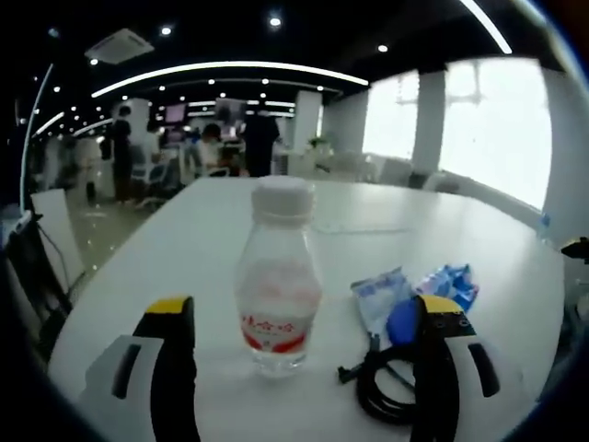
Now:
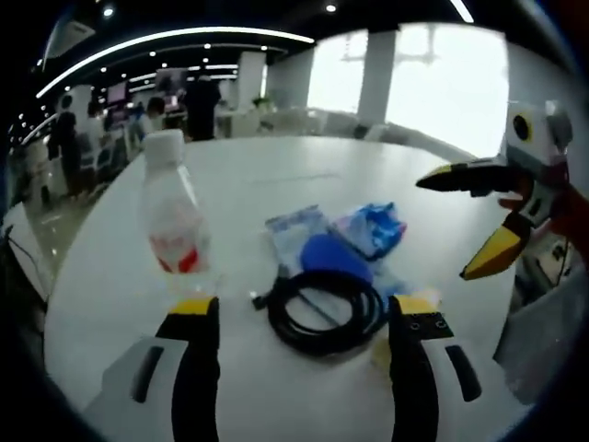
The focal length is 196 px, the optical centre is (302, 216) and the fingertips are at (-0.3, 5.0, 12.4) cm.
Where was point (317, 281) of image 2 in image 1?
[405, 353]
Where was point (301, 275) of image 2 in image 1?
[391, 348]
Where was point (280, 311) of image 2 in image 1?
[369, 385]
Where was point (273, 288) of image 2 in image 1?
[364, 361]
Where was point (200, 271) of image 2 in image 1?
[298, 351]
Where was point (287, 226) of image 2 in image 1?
[374, 291]
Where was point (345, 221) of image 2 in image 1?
[430, 287]
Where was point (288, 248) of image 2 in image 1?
[375, 315]
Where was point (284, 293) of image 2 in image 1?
[374, 366]
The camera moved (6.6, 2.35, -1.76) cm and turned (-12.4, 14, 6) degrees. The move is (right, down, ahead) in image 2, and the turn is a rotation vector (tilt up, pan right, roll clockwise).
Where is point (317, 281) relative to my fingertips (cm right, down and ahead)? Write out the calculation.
Same point in image 1: (405, 353)
Lens distortion: too large to triangulate
Estimated depth ≈ 21.8 cm
Right of the camera ≈ 1.7 cm
Down from the camera ≈ 7.6 cm
Offset = (right, down, depth) - fingertips = (1.7, 7.6, 21.8) - (-0.3, 5.0, 12.4) = (2.0, 2.6, 9.4) cm
Between the fingers? no
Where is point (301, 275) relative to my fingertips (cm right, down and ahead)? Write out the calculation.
Same point in image 1: (391, 348)
Lens distortion: too large to triangulate
Estimated depth ≈ 21.6 cm
Right of the camera ≈ -0.1 cm
Down from the camera ≈ 6.8 cm
Offset = (right, down, depth) - fingertips = (-0.1, 6.8, 21.6) - (-0.3, 5.0, 12.4) = (0.2, 1.8, 9.2) cm
Between the fingers? no
